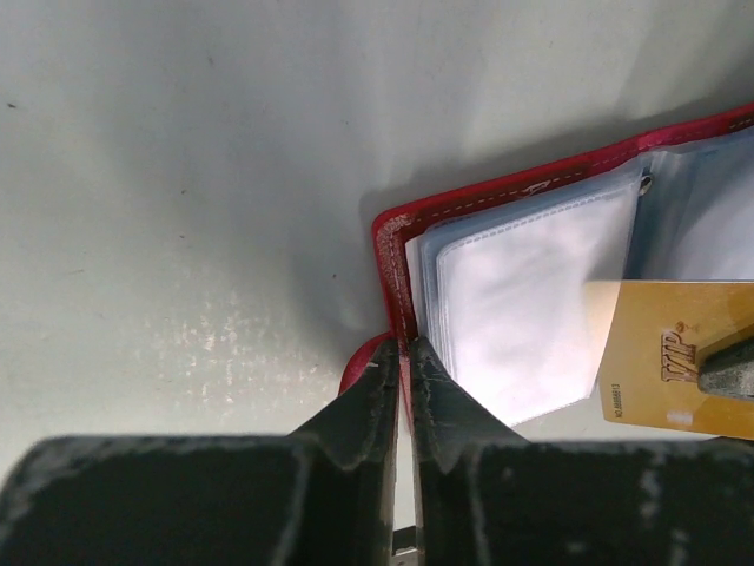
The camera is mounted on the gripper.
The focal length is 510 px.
Q1. If this picture were rotated 90 degrees counterclockwise, which of the wallet or the gold credit card at (682, 318) would be further left?
A1. the wallet

Q2. From the camera's perspective, if the gripper moves sideways to knock the wallet aside, is the gripper side closest to the wallet its left or right?
A2. right

